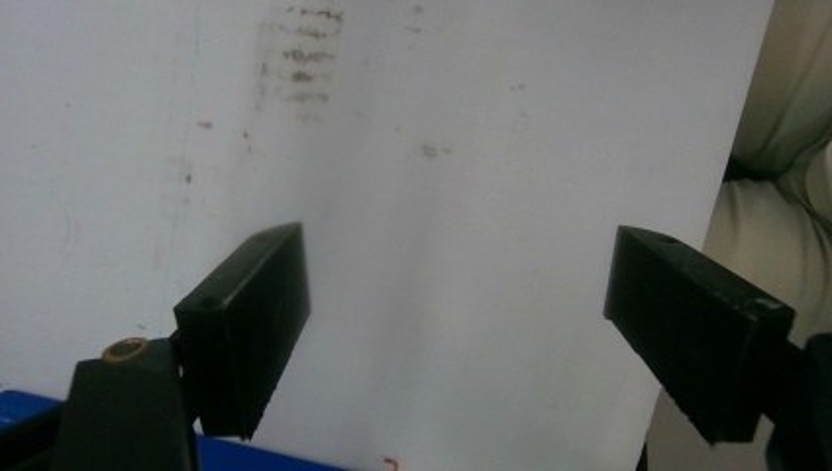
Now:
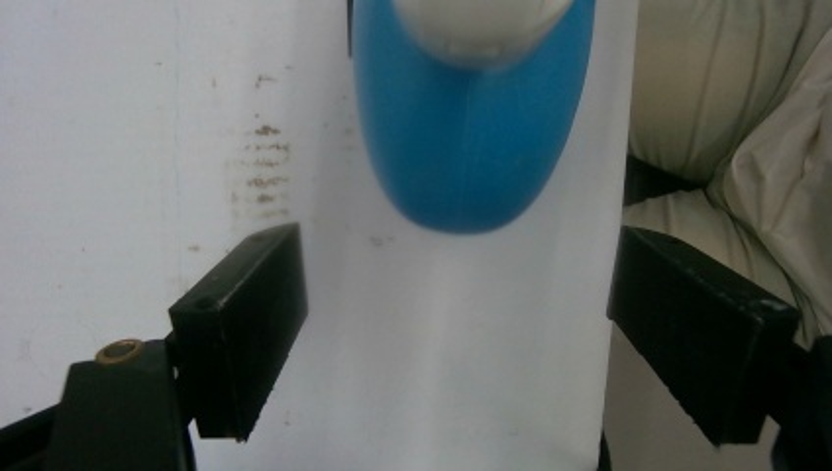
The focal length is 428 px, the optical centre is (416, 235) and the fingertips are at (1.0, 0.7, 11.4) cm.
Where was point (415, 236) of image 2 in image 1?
[474, 151]
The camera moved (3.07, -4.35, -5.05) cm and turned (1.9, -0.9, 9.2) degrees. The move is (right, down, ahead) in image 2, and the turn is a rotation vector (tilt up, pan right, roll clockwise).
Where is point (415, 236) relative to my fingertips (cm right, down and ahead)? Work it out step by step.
Match in image 1: (474, 151)
Lens distortion: small
Without the rotation = (474, 151) rotated by (-1.9, 0.9, -9.2) degrees = (467, 157)
Shift in y = 157 - 236 = -79 px
Pixels from centre = 157 - 235 = -78 px
Depth = (focal length · move down - pixels from centre · move ahead) / shift = (428 · (-4.35) - (-78) · (-5.05)) / (-79) = (-1861.8 - 393.9) / (-79) = -2255.7 / (-79) = 28.6 cm
Right of the camera = (x - centre x) · depth / focal length = (415 - 416) · 28.6 / 428 = -0.1 cm
Down from the camera = (y - centre y) · depth / focal length = (236 - 235) · 28.6 / 428 = 0.1 cm
Offset = (right, down, depth) - fingertips = (-0.1, 0.1, 28.6) - (1.0, 0.7, 11.4) = (-1.1, -0.6, 17.2) cm
Is that point where the fingertips would close? no
